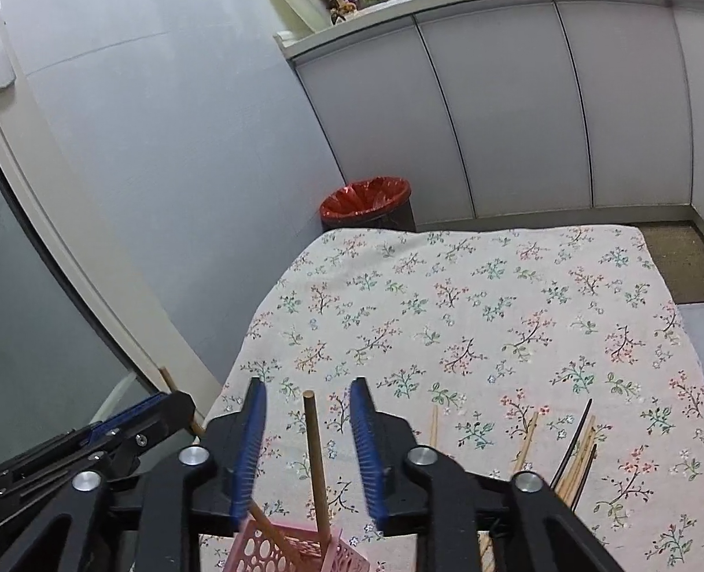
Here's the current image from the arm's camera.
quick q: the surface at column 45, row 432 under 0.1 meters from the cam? no
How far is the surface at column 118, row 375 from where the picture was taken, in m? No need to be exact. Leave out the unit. 0.36
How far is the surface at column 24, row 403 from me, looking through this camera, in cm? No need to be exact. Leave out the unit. 24
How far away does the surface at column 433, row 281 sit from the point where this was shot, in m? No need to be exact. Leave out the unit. 0.52
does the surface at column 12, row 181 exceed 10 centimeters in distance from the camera yes
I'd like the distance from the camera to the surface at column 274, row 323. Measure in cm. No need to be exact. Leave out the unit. 53
